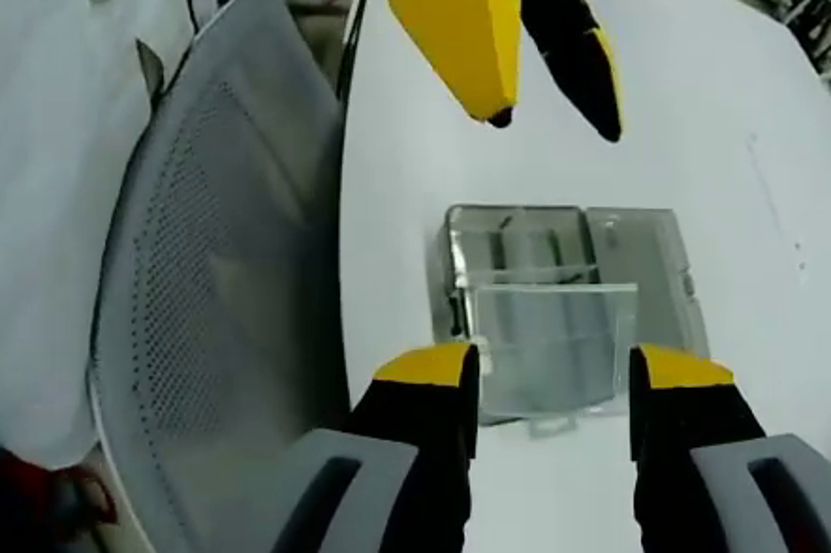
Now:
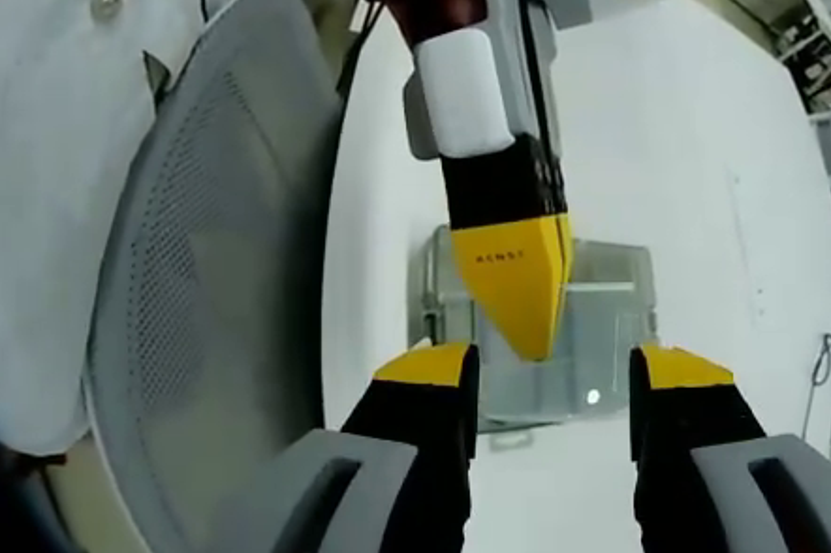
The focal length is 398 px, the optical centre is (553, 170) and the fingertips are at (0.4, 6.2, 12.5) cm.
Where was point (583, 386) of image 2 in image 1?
[619, 370]
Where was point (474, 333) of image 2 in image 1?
[502, 316]
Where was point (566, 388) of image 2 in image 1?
[606, 364]
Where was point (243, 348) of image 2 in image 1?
[260, 353]
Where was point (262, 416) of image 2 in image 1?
[283, 422]
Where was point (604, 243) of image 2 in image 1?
[627, 209]
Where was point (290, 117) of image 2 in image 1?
[292, 125]
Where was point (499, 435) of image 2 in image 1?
[537, 421]
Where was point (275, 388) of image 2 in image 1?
[296, 394]
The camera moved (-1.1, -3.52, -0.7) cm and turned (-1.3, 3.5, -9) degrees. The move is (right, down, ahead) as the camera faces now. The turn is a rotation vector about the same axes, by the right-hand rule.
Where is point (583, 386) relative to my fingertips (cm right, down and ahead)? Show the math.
Same point in image 1: (619, 370)
Lens distortion: too large to triangulate
Depth ≈ 31.3 cm
Right of the camera ≈ 2.6 cm
Down from the camera ≈ 19.1 cm
From the fingertips = (right, down, depth) - fingertips = (2.6, 19.1, 31.3) - (0.4, 6.2, 12.5) = (2.2, 12.9, 18.8) cm
If I closed now, would that point be between the fingertips? no
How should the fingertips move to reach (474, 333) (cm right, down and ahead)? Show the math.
Same point in image 1: (502, 316)
Lens distortion: too large to triangulate
Depth ≈ 31.2 cm
Right of the camera ≈ -6.7 cm
Down from the camera ≈ 13.9 cm
From the fingertips = (right, down, depth) - fingertips = (-6.7, 13.9, 31.2) - (0.4, 6.2, 12.5) = (-7.1, 7.7, 18.7) cm
If I closed now, would that point be between the fingertips? no
